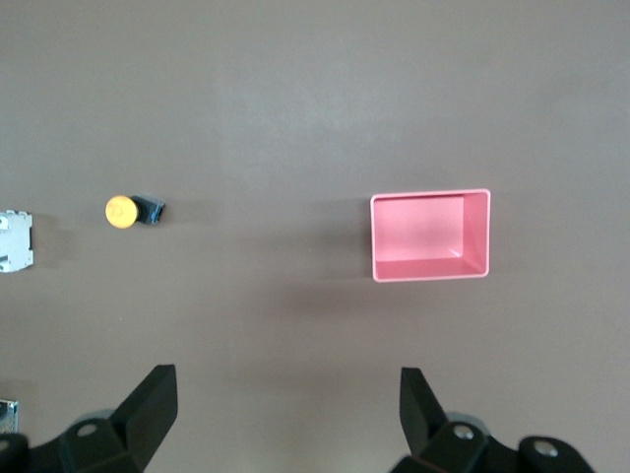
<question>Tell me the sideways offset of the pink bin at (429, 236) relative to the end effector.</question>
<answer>17.2 cm to the right to line up with the pink bin.</answer>
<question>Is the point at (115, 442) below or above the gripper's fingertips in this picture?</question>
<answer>In the picture, the point at (115, 442) is below the gripper's fingertips.</answer>
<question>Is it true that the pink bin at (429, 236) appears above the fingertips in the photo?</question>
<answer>Yes.</answer>
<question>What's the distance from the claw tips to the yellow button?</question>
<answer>38.5 cm from the fingertips.</answer>
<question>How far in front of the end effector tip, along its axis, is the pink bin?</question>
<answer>About 37.5 cm.</answer>
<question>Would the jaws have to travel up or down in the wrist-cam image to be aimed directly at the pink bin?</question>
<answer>That's a move up.</answer>
